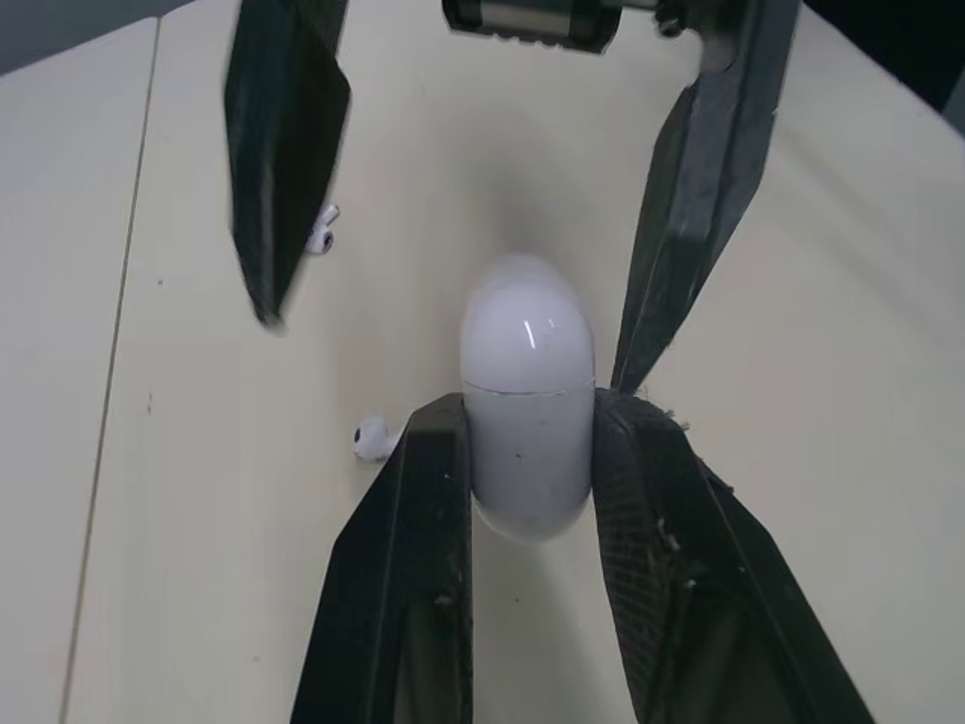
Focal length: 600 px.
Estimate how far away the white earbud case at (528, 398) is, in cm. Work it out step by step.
Real size ≈ 1.8 cm
Edges: (463, 398), (593, 398)
Size in the image = 593 - 463 = 130 px
Depth = focal length * real size / size in the image = 600 * 1.8 / 130 = 8.3 cm
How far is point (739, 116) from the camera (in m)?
0.09
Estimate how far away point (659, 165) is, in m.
0.10
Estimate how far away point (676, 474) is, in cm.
7.0
